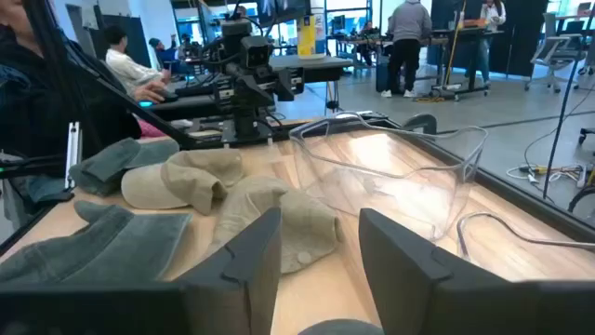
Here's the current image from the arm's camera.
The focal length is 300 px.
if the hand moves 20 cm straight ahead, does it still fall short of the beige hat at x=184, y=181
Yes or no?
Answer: Yes.
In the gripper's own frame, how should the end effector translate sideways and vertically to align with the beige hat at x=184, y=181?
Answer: Left by 18.2 cm, down by 12.6 cm.
